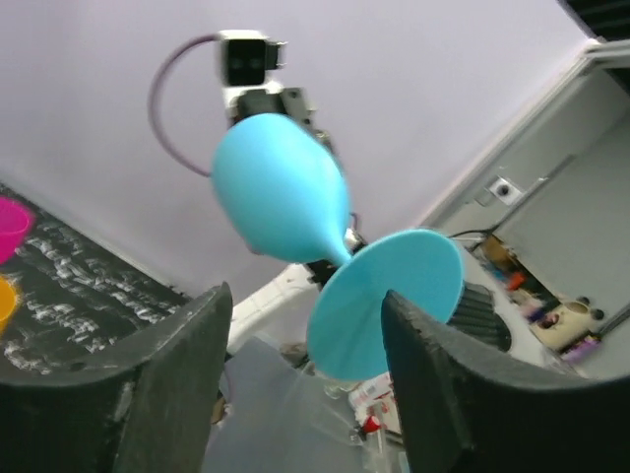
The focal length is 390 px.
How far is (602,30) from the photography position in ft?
8.874

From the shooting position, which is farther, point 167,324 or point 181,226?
point 181,226

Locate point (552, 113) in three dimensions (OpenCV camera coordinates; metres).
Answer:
(0.460, -0.235, 0.716)

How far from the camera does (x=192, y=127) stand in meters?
0.797

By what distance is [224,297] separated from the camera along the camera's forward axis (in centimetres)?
12.7

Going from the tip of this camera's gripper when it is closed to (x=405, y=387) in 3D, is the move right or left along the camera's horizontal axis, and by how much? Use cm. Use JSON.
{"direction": "right", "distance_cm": 2.6}

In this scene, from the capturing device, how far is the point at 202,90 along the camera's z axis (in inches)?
30.17

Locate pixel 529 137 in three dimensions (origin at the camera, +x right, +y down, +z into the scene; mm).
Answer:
(425, -196, 735)

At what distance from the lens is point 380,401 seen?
36.71 inches

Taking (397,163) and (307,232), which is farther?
(397,163)

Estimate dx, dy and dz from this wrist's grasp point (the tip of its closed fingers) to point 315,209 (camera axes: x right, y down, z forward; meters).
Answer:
(0.006, -0.034, 0.053)

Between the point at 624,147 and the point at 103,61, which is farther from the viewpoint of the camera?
the point at 624,147

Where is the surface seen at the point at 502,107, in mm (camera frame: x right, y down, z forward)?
(376, -253, 739)

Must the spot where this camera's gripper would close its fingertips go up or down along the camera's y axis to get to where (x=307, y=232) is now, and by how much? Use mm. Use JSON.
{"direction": "up", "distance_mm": 23}

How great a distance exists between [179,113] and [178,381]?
2.612 ft

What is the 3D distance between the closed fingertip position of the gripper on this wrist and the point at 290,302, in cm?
51.5

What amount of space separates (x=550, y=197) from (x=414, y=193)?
9.923ft

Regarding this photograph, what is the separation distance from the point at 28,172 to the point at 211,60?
502mm

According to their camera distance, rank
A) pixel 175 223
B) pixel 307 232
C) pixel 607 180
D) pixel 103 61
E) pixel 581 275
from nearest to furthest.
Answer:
pixel 307 232, pixel 103 61, pixel 175 223, pixel 581 275, pixel 607 180

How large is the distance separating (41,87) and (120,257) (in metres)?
0.387

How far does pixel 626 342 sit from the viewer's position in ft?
7.062

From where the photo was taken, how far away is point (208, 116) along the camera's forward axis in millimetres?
786

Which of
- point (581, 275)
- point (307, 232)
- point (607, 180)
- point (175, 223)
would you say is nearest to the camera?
point (307, 232)

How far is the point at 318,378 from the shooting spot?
98.7 cm

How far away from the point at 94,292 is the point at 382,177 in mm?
626

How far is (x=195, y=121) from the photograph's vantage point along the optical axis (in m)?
0.792

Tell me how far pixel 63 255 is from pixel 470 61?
0.878 m
